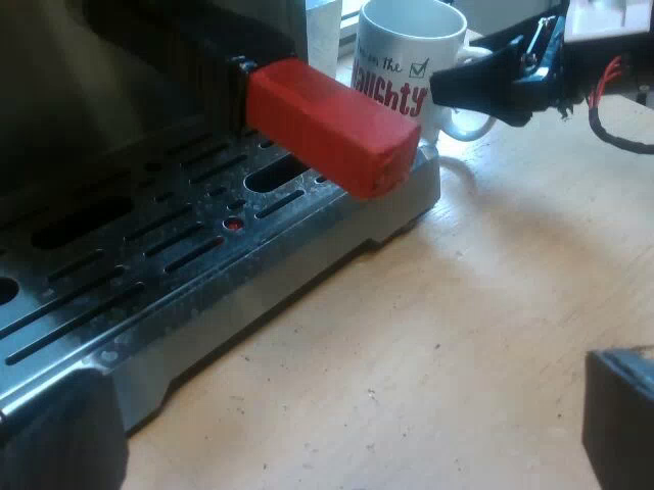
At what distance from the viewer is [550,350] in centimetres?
36.3

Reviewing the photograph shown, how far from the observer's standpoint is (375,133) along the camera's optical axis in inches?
6.08

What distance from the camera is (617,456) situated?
106mm

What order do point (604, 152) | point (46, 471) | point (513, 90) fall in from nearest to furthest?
point (46, 471)
point (513, 90)
point (604, 152)

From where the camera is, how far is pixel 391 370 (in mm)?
340

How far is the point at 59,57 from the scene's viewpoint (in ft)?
1.00

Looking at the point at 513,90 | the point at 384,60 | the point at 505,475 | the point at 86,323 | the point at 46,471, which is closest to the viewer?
the point at 46,471

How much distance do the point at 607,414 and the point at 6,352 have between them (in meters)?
0.23

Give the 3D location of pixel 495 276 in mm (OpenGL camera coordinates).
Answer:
(104, -10, -403)

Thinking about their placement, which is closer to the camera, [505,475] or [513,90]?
[505,475]

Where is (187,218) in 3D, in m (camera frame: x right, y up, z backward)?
(-0.078, 0.022, -0.326)

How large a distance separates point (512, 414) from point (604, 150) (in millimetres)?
302

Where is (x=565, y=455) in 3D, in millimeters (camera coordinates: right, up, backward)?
(115, -98, -314)

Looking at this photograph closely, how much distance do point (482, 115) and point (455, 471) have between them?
32.7 centimetres

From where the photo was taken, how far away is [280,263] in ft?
1.07

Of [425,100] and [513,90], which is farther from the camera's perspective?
[425,100]

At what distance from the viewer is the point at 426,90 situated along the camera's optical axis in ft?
1.51

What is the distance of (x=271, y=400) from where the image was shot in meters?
0.32

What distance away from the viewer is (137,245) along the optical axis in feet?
1.01

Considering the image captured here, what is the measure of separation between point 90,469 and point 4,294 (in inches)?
8.09

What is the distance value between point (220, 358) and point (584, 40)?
0.876 ft

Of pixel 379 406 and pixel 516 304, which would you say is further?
pixel 516 304

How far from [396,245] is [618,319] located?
0.14 meters
